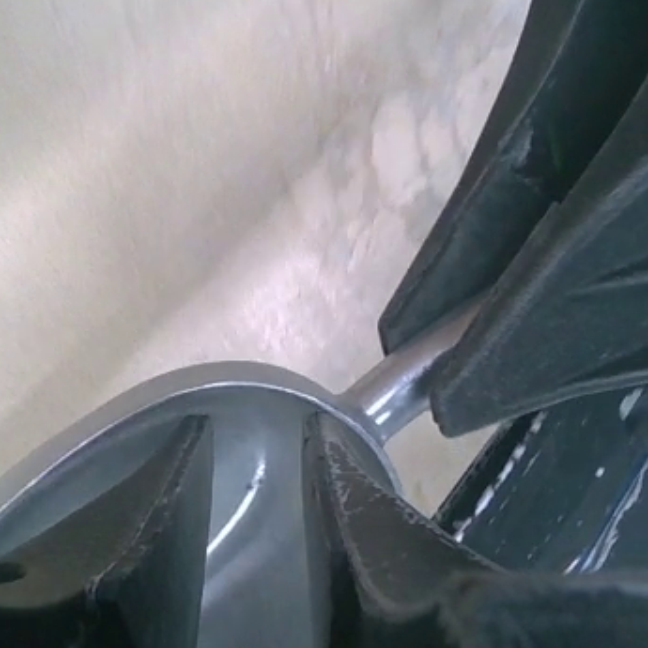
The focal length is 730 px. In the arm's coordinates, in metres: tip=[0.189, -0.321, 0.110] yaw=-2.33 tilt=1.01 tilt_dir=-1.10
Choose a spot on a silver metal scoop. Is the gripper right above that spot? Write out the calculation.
Silver metal scoop: pixel (260, 485)
Where the gripper would land: (237, 425)
Error right in the image ≈ 0.012 m
Error up in the image ≈ -0.016 m
Image right, in the arm's axes = (cos(yaw), sin(yaw)) = (cos(-2.33), sin(-2.33)) = (-0.688, -0.725)
Image up, in the arm's axes = (-sin(yaw), cos(yaw)) = (0.725, -0.688)
Move = error right × image right + error up × image up = 0.012 × (-0.688, -0.725) + (-0.016) × (0.725, -0.688) = (-0.020, 0.002) m
Goal = tip + move = (0.189, -0.321) + (-0.020, 0.002) = (0.169, -0.319) m
Length of the move = √((-0.020)² + 0.002²) = 0.02010 m
Lined up (within 0.02 m)? 0.02010 ≥ 0.02, so no
